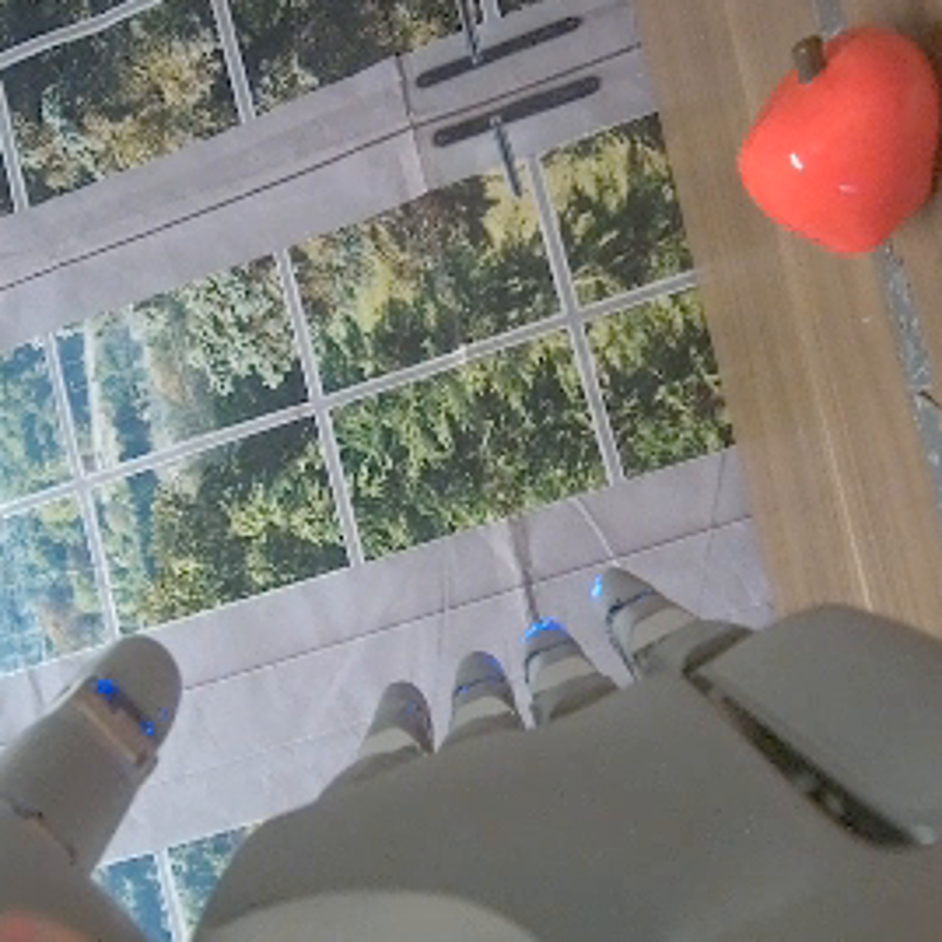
Hey, how wide's the small red apple?
5.7 cm
From where this photo was taken, how far away is the small red apple?
23.9 cm
